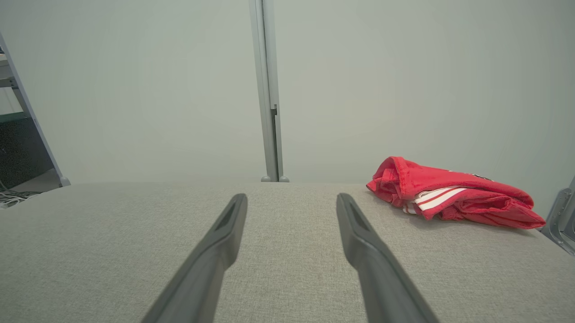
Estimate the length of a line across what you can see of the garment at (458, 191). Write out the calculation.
Physical size ~ 7.2 cm
Edges: (452, 219), (463, 173)
Size in pixels = sqrt((463 - 452)**2 + (219 - 173)**2) = 47 px
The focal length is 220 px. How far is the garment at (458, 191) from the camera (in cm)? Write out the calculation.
Depth = focal length * physical size / size in pixels = 220 * 7.2 / 47 = 33.7 cm
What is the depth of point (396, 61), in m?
0.64
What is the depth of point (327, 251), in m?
0.28
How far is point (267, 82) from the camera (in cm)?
73.2
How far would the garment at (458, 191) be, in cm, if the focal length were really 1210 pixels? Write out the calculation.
Depth = focal length * physical size / size in pixels = 1210 * 7.2 / 47 = 185.4 cm
